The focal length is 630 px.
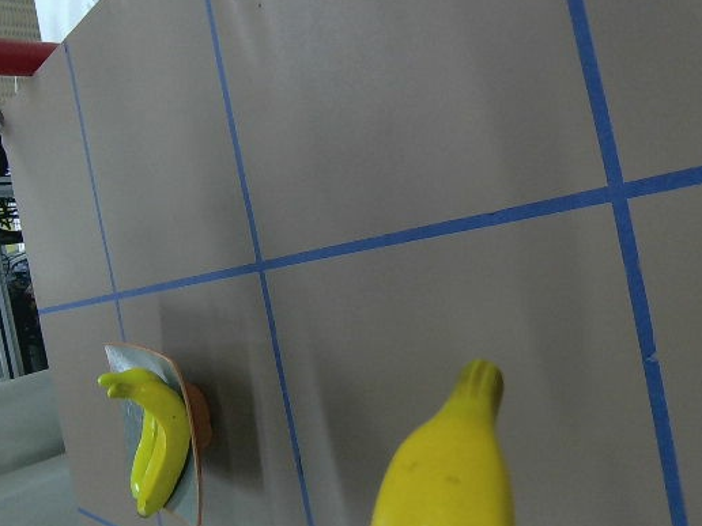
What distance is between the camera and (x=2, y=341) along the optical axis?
1.790 meters

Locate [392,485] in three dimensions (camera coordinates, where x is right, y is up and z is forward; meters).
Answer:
(0.010, -0.054, 0.152)

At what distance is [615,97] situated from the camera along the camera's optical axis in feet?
1.210

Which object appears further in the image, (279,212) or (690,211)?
(279,212)

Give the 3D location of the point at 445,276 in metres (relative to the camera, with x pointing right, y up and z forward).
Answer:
(0.074, -0.011, 0.489)

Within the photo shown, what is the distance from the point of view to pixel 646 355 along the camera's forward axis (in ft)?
1.245

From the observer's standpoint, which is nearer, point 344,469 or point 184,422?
point 344,469

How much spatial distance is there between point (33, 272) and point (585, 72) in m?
1.179

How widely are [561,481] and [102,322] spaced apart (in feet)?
2.665

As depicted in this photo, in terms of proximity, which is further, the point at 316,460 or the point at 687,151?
the point at 316,460

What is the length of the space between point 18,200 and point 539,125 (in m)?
1.151

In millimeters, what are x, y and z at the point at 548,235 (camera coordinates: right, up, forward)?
(134, 18, 417)

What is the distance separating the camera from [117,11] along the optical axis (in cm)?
83.0

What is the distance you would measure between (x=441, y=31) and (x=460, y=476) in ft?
1.241

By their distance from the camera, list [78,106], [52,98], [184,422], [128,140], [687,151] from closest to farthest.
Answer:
[687,151] < [184,422] < [128,140] < [78,106] < [52,98]

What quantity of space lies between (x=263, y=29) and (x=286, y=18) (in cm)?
3.8

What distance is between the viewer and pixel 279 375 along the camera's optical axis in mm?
683

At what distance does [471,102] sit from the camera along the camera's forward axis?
0.445m

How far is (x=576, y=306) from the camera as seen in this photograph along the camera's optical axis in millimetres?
410

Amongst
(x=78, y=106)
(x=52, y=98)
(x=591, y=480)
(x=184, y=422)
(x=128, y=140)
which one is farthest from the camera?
(x=52, y=98)

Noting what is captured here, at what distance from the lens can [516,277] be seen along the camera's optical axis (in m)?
0.441

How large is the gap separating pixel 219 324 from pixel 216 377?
73 mm

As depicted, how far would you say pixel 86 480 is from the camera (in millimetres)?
1222
